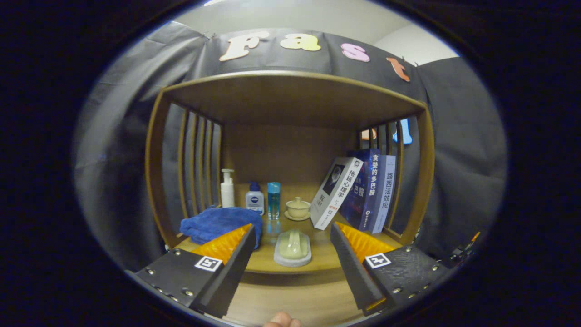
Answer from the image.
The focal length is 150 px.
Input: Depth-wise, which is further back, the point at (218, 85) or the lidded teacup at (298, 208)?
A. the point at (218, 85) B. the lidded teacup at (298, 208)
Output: B.
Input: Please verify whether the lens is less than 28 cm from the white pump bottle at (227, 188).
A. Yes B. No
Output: B.
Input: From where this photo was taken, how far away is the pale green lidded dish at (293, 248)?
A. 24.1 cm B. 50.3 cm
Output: A.
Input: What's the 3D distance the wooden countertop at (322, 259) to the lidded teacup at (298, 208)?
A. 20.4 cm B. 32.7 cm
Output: A.
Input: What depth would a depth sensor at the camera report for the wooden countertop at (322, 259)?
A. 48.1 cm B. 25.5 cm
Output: B.
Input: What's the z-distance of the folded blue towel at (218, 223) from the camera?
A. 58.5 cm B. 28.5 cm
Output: B.
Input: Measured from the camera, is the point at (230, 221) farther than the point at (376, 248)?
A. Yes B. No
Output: A.
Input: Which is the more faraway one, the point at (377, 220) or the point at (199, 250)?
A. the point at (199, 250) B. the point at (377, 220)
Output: B.
